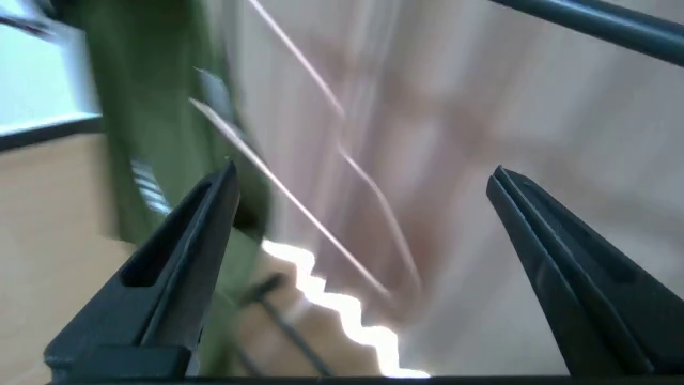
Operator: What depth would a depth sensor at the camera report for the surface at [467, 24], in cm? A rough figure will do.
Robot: 53 cm
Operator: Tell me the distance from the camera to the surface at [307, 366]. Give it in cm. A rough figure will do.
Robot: 108 cm
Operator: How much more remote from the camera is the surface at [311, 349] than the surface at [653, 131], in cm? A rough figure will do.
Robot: 68 cm
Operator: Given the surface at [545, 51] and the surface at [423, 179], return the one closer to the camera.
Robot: The surface at [545, 51]
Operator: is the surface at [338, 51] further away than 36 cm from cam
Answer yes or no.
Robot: Yes
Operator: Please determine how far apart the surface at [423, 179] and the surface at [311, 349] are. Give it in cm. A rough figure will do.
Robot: 71 cm
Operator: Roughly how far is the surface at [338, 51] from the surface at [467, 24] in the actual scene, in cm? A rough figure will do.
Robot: 28 cm
